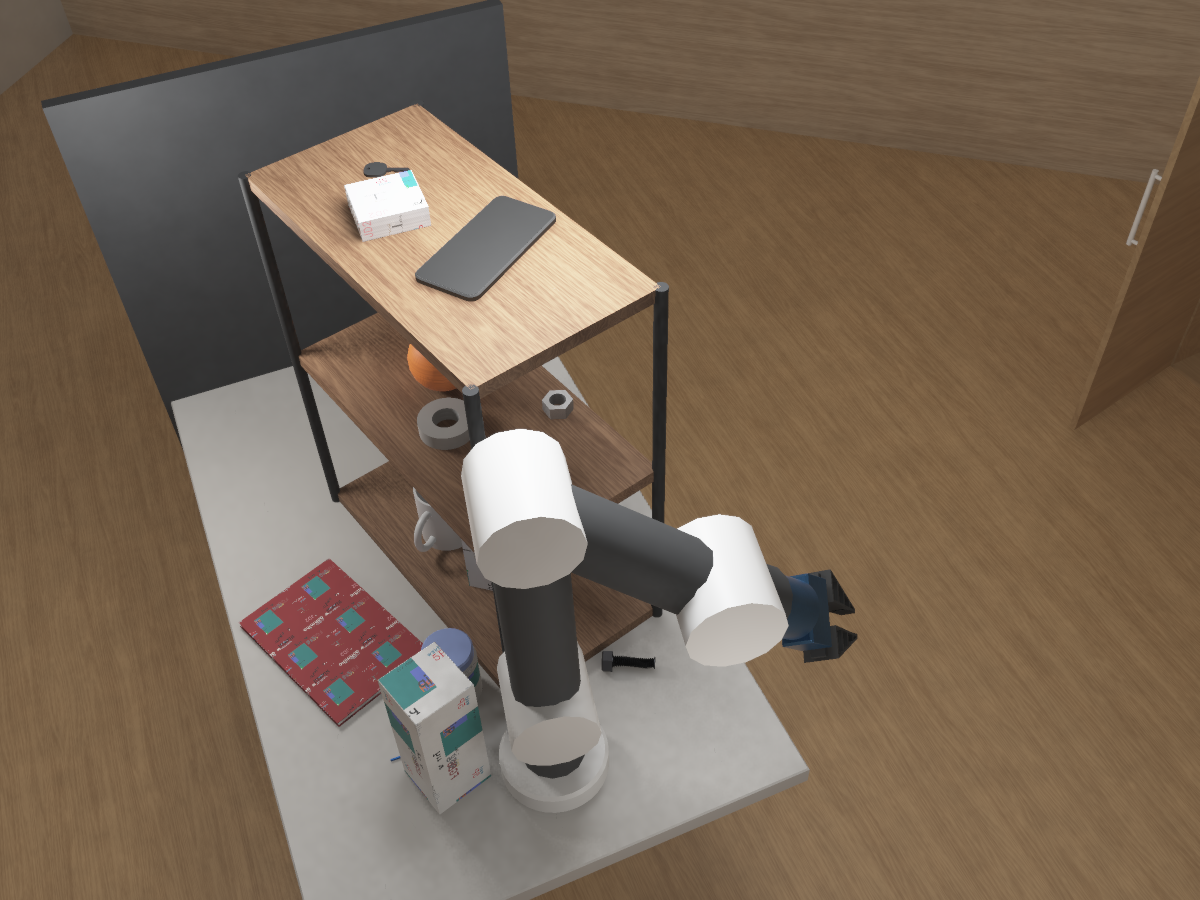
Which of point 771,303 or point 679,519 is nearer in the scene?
point 679,519

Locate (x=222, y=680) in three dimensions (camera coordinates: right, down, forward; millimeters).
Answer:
(-723, 442, 2305)

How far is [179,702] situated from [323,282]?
93.2cm

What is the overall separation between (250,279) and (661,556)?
96.4 centimetres

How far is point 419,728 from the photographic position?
49.30 inches

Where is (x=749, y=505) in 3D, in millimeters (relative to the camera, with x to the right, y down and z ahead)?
(319, 118, 2568)

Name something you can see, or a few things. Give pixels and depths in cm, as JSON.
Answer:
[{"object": "bolt", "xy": [624, 662], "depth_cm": 150.5}, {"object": "key", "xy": [380, 169], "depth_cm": 132.1}]

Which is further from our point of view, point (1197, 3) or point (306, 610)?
point (1197, 3)

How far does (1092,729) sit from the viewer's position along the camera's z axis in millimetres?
2184

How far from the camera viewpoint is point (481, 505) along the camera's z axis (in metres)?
1.050

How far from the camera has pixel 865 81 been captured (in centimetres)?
335.2

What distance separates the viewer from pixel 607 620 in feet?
5.085

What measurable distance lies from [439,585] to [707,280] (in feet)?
5.525

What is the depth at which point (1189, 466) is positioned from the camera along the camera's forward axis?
8.561 feet

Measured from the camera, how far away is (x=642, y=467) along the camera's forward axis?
54.01 inches

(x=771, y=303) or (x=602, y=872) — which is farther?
(x=771, y=303)

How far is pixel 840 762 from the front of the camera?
84.75 inches

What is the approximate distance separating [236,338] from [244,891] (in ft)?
3.053
